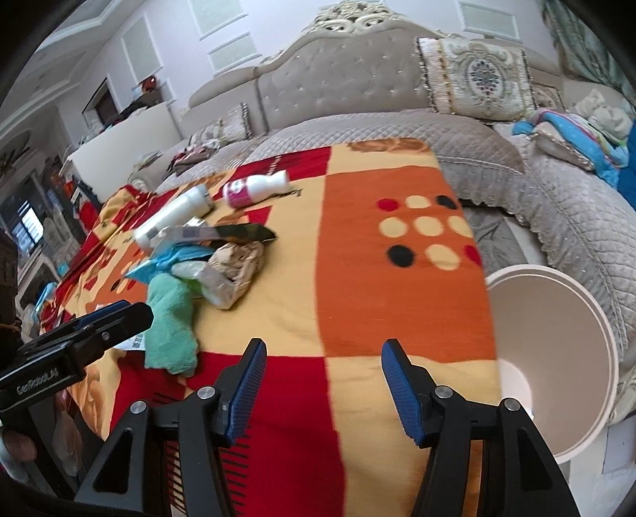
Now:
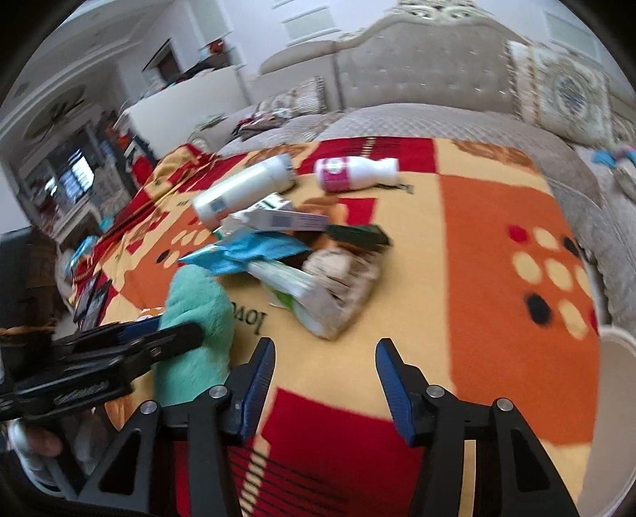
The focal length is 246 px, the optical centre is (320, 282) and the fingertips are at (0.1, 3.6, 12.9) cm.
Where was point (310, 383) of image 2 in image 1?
[217, 343]
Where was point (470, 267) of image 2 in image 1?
[339, 238]
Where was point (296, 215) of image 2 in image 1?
[203, 228]
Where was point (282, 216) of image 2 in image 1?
[191, 229]
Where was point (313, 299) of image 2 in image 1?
[208, 278]
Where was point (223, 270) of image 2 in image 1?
[155, 277]
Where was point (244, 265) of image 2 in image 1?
[169, 269]
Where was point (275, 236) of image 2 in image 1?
[190, 245]
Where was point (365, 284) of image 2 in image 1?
[247, 264]
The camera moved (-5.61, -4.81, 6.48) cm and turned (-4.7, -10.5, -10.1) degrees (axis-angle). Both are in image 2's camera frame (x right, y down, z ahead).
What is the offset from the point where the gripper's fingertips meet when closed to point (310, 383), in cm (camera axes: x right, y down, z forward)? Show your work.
Same point in image 1: (217, 343)
Lens distortion: small
Without the rotation = (217, 343) rotated by (4.7, 10.5, 10.1) degrees = (261, 305)
Disparity in y = 305 - 383 = -78 px
Pixels from centre = 305 - 282 = 23 px
Depth = (focal length * move down - pixels from centre * move ahead) / disparity = (246 * (-4.81) - 23 * 6.48) / (-78) = (-1183.26 - 149.04) / (-78) = -1332.3 / (-78) = 17.1 cm
Right of the camera ~ -0.7 cm
Down from the camera ~ 7.4 cm
From the fingertips = (right, down, depth) - fingertips = (-0.7, 7.4, 17.1) - (0.1, 3.6, 12.9) = (-0.8, 3.8, 4.2) cm
Between the fingers? no
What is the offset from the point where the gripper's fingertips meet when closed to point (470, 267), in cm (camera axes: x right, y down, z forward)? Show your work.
Same point in image 1: (339, 238)
Lens distortion: too large to triangulate
Depth ~ 19.1 cm
Right of the camera ~ 13.5 cm
Down from the camera ~ -1.4 cm
From the fingertips = (right, down, depth) - fingertips = (13.5, -1.4, 19.1) - (0.1, 3.6, 12.9) = (13.4, -5.0, 6.2) cm
Between the fingers? no
